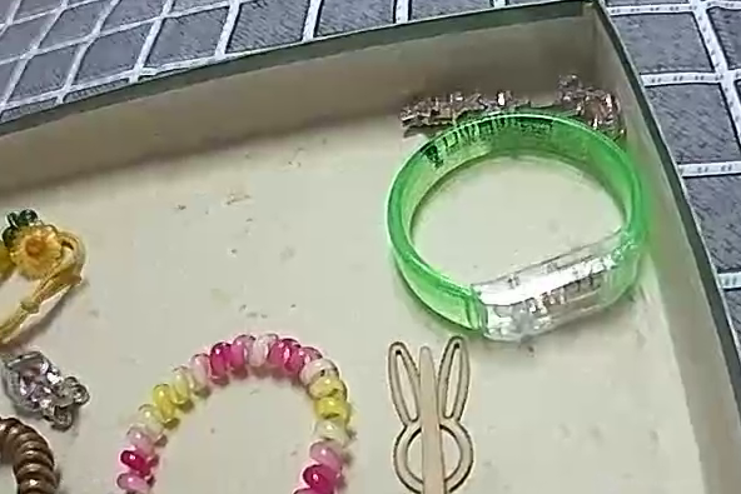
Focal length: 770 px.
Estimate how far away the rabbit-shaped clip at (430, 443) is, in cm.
19.5
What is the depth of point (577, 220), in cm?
21.9
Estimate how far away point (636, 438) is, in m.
0.179
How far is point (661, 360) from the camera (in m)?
0.188
